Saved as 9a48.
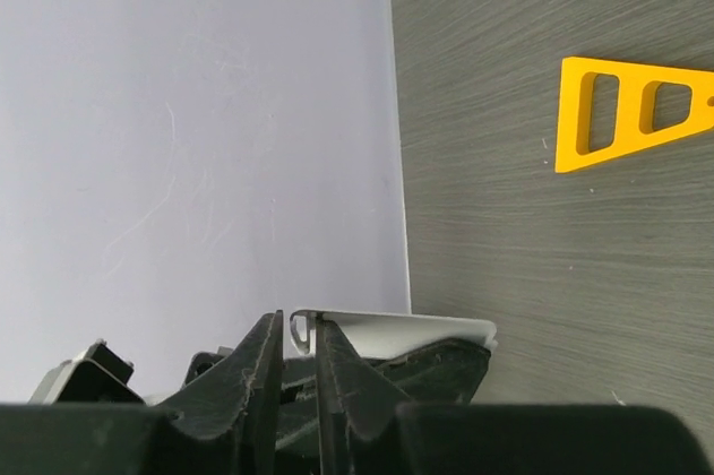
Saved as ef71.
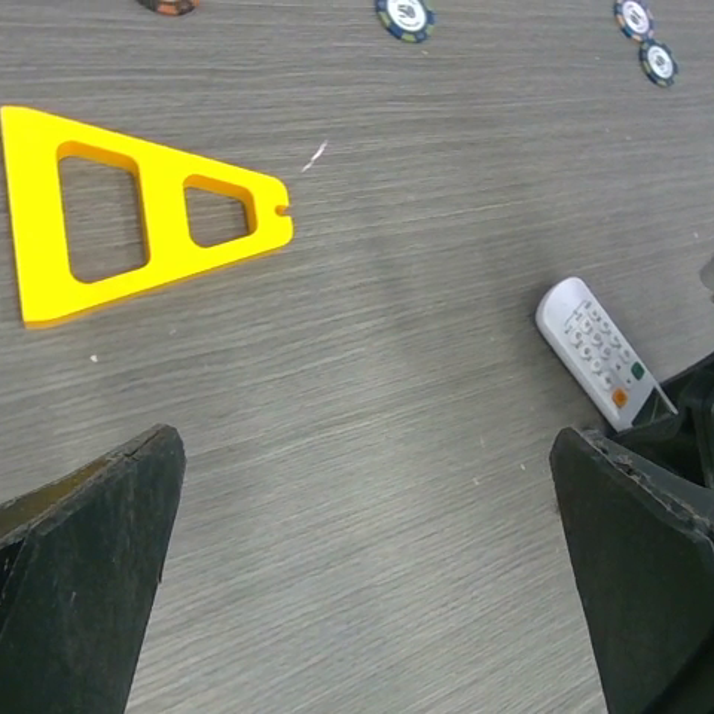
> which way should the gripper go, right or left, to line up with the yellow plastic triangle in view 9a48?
right
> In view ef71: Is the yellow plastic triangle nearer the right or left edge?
left
